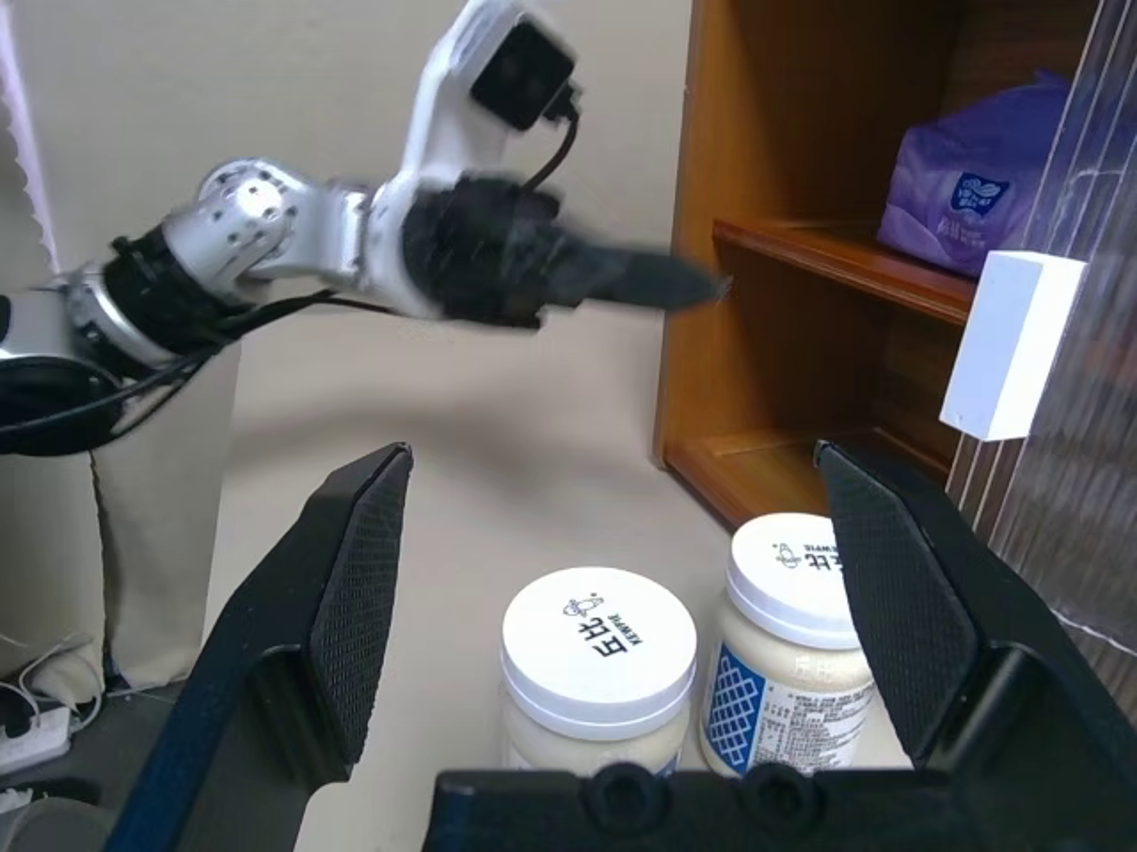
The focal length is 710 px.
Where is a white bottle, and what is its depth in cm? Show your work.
Position in the image: (597, 639)
Endpoints: (503, 671), (693, 671)
Apparent span = 693 - 503 = 190 px
Physical span ≈ 4.9 cm
Distance = focal length · physical span / apparent span = 710 · 4.9 / 190 = 18.3 cm
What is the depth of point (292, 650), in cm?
6.7
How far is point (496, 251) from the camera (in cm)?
26.6
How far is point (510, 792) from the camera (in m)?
0.060
